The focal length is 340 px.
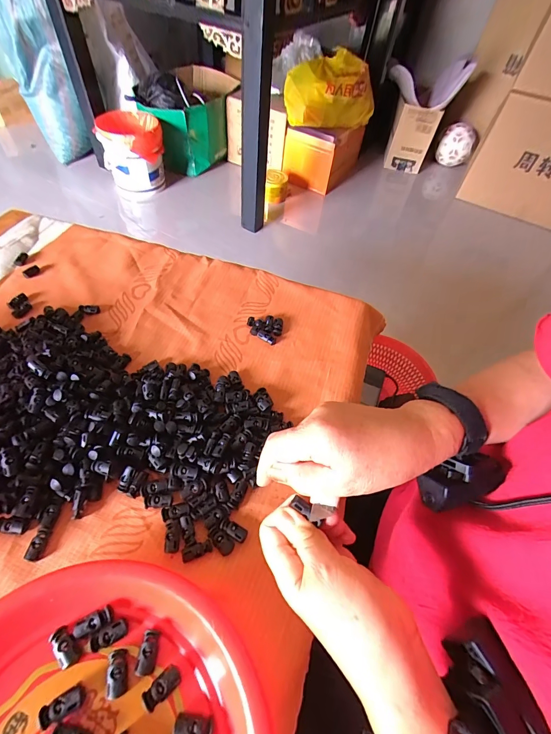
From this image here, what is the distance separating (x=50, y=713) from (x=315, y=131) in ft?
6.084

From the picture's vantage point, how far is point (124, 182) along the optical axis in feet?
4.817

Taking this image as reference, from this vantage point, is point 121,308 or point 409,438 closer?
point 409,438

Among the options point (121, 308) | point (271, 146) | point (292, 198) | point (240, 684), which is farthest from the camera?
point (292, 198)

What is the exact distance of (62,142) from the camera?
1.575m

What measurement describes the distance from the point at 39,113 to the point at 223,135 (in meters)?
0.827

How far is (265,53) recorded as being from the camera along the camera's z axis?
3.074 ft

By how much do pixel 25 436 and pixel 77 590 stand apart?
0.160 meters

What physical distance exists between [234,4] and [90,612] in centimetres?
129.8

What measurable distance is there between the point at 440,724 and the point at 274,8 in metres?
1.337

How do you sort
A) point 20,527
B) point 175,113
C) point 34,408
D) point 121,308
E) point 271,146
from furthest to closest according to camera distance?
1. point 271,146
2. point 175,113
3. point 121,308
4. point 34,408
5. point 20,527

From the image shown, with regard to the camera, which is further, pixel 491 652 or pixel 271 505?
pixel 271 505

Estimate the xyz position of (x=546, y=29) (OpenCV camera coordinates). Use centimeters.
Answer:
(109.2, -136.5, 134.6)

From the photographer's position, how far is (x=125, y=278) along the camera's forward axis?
533 millimetres

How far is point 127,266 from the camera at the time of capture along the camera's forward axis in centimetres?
54.7

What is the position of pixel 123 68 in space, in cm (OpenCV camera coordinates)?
(-69.2, -136.3, 150.7)

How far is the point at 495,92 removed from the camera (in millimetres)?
1939

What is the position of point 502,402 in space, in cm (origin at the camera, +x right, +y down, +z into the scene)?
(19.7, 3.1, 29.6)

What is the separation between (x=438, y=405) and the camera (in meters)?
0.285

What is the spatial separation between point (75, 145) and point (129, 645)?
79.86 inches

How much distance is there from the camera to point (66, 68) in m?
1.331

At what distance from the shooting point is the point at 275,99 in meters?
1.454

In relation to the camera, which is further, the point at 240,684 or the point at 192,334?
the point at 192,334
